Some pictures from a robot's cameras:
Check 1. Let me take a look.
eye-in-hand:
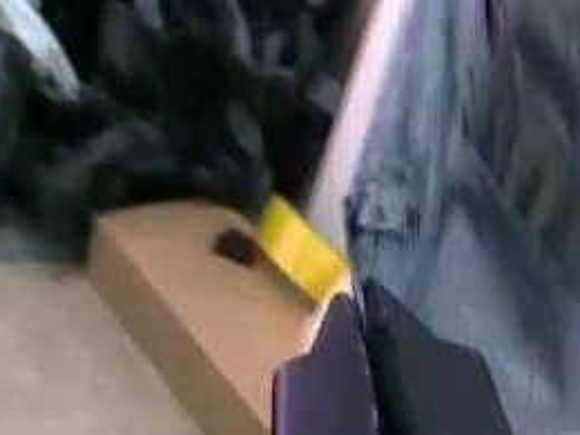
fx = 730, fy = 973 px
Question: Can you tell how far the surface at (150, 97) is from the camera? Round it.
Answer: approximately 0.81 m

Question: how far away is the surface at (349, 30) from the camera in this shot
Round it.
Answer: approximately 1.06 m

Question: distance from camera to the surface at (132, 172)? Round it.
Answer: approximately 0.78 m

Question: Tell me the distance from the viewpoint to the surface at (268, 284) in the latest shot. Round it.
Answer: approximately 0.78 m

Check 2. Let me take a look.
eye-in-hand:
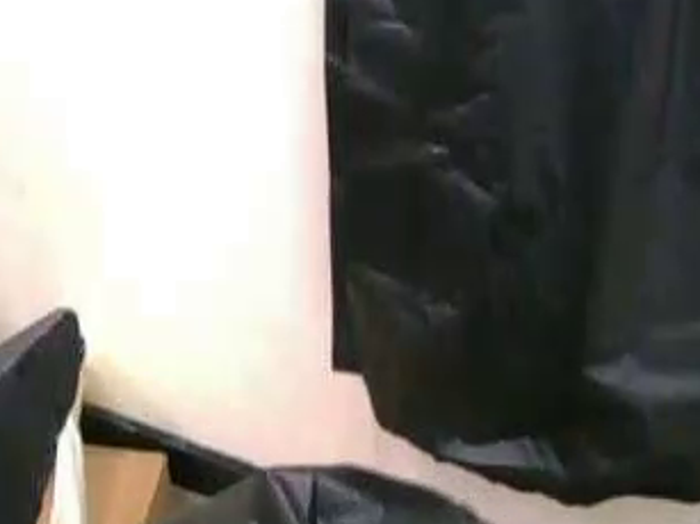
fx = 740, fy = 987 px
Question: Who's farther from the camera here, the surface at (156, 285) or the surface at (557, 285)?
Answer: the surface at (156, 285)

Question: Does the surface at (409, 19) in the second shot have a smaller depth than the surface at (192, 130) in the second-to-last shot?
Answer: yes

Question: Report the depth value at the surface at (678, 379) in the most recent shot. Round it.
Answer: approximately 0.42 m

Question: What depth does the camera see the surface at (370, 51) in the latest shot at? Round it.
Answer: approximately 0.45 m

